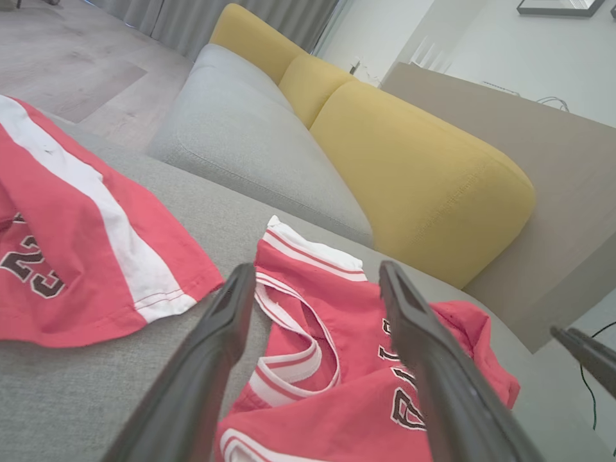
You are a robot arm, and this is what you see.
Input: Estimate the distance between the camera and the spot at [91, 158]. No need to be exact.
Output: about 289mm
Input: does the spot at [601, 22] sit closer to the lens than the spot at [557, 353] does
(Y/N)
Output: N
Input: Going by depth from the camera, is the spot at [328, 412] the nearer one relative to the spot at [266, 212]? (Y/N)
Output: Y
